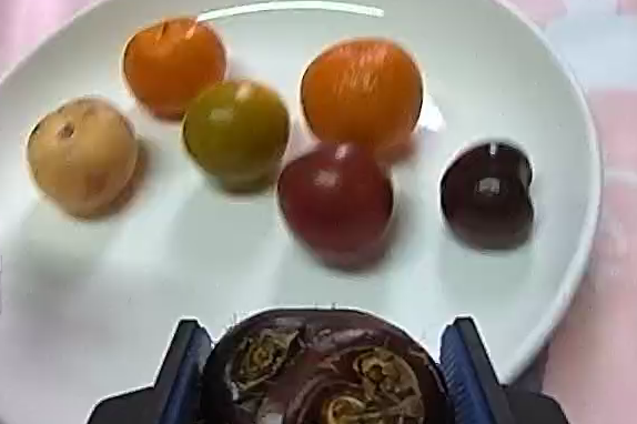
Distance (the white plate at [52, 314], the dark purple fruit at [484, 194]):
16.1 cm.
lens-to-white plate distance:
23.5 cm.
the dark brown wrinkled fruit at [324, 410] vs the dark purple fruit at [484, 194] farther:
The dark purple fruit.
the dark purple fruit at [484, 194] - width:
3.0 cm.
